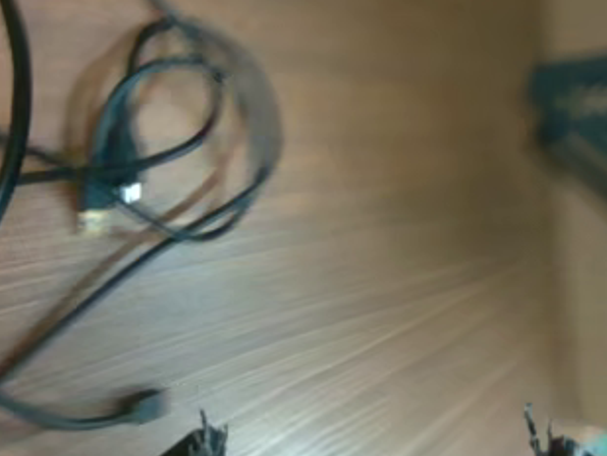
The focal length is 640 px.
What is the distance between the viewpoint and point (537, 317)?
795 millimetres

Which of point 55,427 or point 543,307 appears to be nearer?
point 55,427

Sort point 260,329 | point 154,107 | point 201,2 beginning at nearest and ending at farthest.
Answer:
point 154,107, point 201,2, point 260,329

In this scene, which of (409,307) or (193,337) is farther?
(409,307)

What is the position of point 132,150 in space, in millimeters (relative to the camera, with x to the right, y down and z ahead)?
(-91, -42, 364)

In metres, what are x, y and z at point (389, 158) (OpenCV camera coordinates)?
(0.076, -0.060, 0.549)

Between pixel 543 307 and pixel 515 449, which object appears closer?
pixel 515 449

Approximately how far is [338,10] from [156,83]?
0.618 feet

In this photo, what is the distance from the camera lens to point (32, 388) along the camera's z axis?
0.323 m

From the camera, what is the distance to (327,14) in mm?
492

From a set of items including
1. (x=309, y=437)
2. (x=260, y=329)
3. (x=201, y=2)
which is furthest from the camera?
(x=309, y=437)

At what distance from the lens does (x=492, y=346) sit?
694 millimetres

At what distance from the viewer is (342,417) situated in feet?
1.628

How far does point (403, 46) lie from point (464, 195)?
17.2cm

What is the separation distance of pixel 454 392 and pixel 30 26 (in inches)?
19.35

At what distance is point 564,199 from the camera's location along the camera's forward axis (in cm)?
87.2

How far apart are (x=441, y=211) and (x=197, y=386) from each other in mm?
317

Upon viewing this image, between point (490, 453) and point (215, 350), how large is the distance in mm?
423

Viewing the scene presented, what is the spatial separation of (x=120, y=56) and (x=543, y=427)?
70.8cm

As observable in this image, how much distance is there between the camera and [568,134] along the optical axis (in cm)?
21.1

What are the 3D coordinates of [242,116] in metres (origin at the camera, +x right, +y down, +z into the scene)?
(-0.038, -0.072, 0.427)

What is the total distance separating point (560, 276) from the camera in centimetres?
85.8

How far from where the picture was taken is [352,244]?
50.9cm
